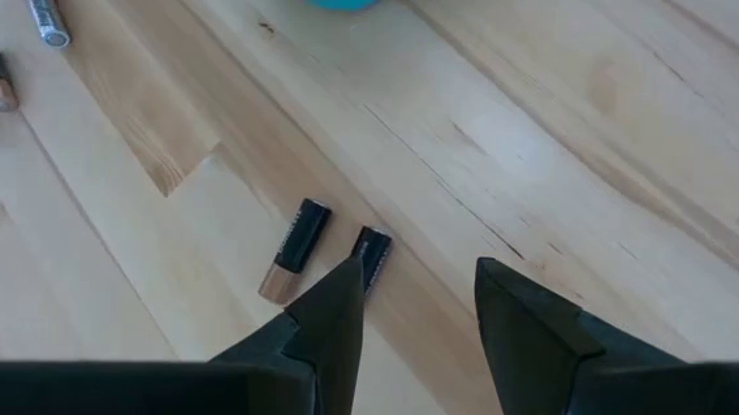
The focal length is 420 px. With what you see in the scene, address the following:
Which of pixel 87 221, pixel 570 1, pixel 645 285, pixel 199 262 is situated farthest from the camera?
pixel 87 221

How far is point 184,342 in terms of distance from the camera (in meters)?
0.208

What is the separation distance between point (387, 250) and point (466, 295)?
3.8 centimetres

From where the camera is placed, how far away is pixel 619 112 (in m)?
0.168

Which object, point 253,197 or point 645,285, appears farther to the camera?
point 253,197

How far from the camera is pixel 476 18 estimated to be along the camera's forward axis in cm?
19.1

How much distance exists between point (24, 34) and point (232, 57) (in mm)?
163

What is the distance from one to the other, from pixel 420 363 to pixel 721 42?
176 millimetres

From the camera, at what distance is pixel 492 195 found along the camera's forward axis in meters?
0.177

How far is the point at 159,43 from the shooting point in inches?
9.50

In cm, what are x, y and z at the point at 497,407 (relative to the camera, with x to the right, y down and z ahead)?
(5.1, 7.9, 16.5)

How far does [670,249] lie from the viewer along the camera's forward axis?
0.512 ft

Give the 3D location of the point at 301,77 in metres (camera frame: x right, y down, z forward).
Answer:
(-0.034, -0.066, 0.212)

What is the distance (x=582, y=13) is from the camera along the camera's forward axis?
17.8 centimetres

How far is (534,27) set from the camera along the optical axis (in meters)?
0.183

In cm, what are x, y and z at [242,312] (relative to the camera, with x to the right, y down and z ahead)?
(-6.1, 5.0, 20.2)

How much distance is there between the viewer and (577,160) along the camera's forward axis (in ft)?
0.557

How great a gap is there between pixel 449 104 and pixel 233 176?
0.369ft

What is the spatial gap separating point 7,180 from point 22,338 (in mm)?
98

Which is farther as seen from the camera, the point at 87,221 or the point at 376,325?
the point at 87,221

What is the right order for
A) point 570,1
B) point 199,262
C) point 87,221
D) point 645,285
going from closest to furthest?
point 645,285 < point 570,1 < point 199,262 < point 87,221

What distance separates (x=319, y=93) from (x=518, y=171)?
0.334ft

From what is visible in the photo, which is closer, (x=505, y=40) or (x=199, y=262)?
(x=505, y=40)
